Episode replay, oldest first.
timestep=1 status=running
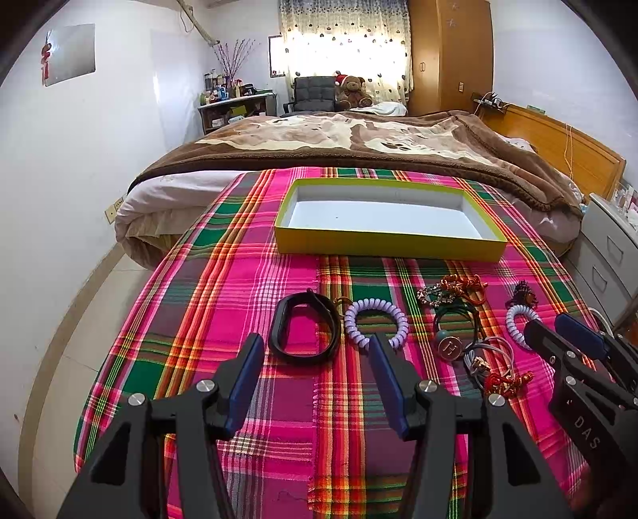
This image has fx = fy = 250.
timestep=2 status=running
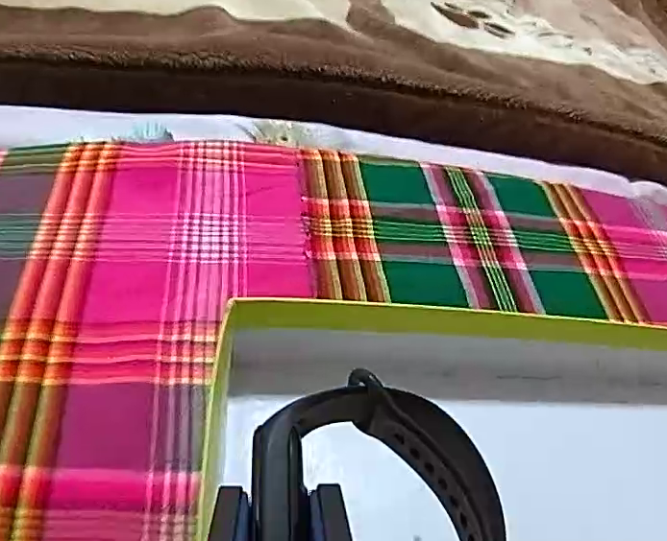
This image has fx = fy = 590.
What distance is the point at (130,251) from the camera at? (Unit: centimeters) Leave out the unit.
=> 24.7
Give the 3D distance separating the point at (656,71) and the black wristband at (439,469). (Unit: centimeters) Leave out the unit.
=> 96.0
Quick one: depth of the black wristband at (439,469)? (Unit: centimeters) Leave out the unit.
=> 12.7
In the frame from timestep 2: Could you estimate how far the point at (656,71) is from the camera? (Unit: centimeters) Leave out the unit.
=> 84.0
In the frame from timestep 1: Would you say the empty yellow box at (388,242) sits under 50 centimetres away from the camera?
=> Yes
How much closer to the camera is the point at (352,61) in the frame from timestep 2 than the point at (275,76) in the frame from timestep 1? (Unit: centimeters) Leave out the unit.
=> 155.3
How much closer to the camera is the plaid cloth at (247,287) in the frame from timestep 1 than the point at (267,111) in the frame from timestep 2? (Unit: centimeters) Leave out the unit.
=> 19.3
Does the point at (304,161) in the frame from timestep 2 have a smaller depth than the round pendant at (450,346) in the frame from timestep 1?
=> No
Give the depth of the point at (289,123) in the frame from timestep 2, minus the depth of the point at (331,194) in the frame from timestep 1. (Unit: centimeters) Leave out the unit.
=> 6.7
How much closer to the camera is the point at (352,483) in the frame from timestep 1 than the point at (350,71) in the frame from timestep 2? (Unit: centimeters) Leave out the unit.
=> 33.2
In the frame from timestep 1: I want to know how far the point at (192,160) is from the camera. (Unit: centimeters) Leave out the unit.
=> 61.4
